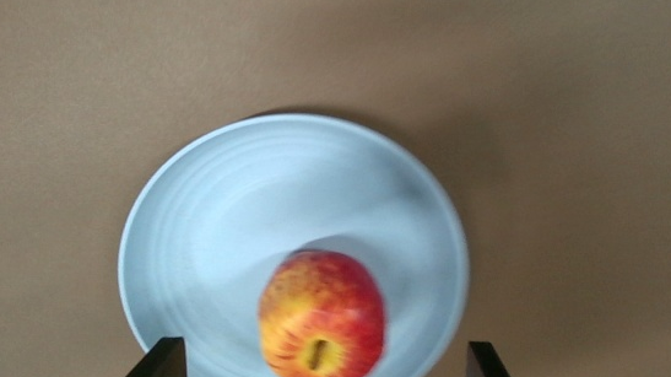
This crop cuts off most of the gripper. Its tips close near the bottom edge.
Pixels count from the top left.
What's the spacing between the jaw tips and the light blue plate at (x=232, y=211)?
approx. 0.139 metres
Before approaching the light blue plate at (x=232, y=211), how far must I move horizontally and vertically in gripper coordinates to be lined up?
0.063 metres left, 0.039 metres up
